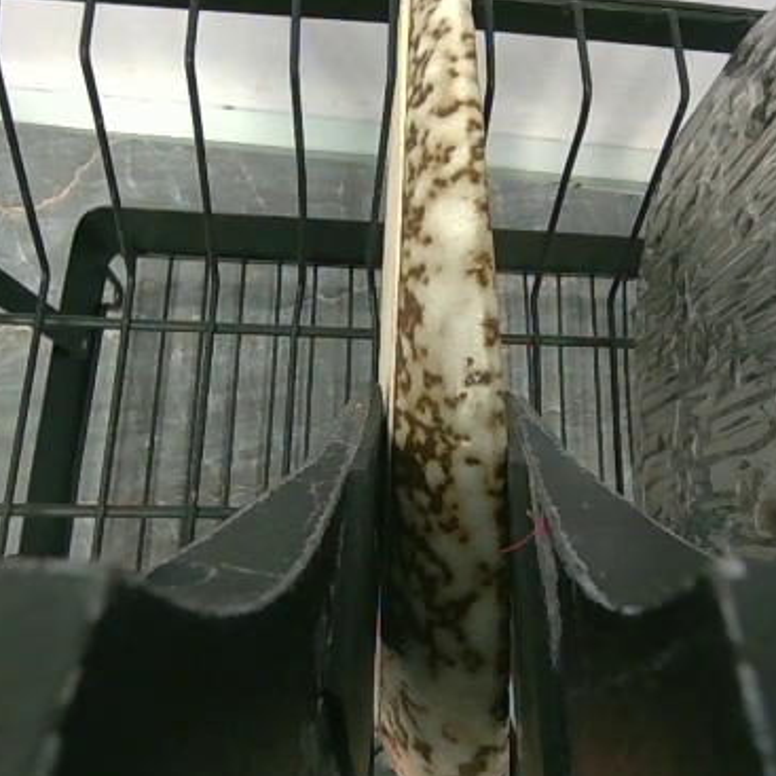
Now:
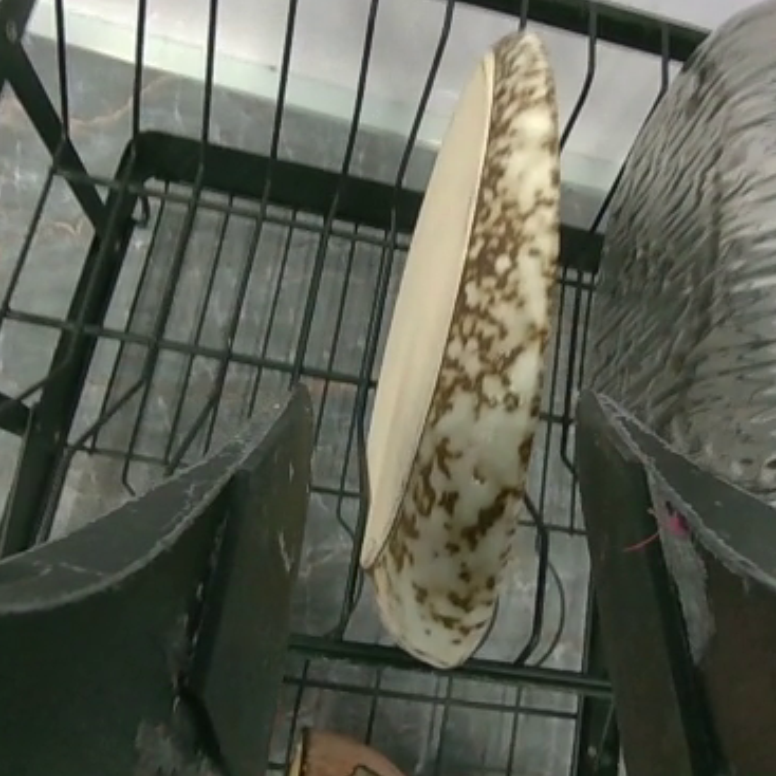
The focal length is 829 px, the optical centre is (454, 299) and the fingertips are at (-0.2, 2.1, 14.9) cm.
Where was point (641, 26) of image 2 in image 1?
[641, 15]
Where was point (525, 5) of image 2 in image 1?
[489, 16]
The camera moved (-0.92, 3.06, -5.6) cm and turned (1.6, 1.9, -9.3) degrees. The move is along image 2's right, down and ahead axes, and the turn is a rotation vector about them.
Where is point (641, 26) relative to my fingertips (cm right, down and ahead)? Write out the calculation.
Match in image 1: (641, 15)
Lens distortion: small
With the camera's turn undone = (641, 15) rotated by (-1.6, -1.9, 9.3) degrees = (652, 74)
Parallax in y = 74 - 26 = 48 px
Pixels from centre = 74 - 299 = -225 px
Depth = (focal length × move down - pixels from centre × move ahead) / parallax = (829 × 3.06 - (-225) × (-5.6)) / 48 = (2536.74 - 1260) / 48 = 1276.74 / 48 = 26.6 cm
Right of the camera = (x - centre x) × depth / focal length = (641 - 454) × 26.6 / 829 = 6.0 cm
Down from the camera = (y - centre y) × depth / focal length = (26 - 299) × 26.6 / 829 = -8.8 cm
Offset = (right, down, depth) - fingertips = (6.0, -8.8, 26.6) - (-0.2, 2.1, 14.9) = (6.2, -10.9, 11.7) cm
Between the fingers? no
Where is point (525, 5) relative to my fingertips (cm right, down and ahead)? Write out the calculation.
Match in image 1: (489, 16)
Lens distortion: small
With the camera's turn undone = (489, 16) rotated by (-1.6, -1.9, 9.3) degrees = (504, 49)
Parallax in y = 49 - 5 = 44 px
Pixels from centre = 49 - 299 = -250 px
Depth = (focal length × move down - pixels from centre × move ahead) / parallax = (829 × 3.06 - (-250) × (-5.6)) / 44 = (2536.74 - 1400) / 44 = 1136.74 / 44 = 25.8 cm
Right of the camera = (x - centre x) × depth / focal length = (525 - 454) × 25.8 / 829 = 2.2 cm
Down from the camera = (y - centre y) × depth / focal length = (5 - 299) × 25.8 / 829 = -9.1 cm
Offset = (right, down, depth) - fingertips = (2.2, -9.1, 25.8) - (-0.2, 2.1, 14.9) = (2.4, -11.2, 10.9) cm
Between the fingers? no
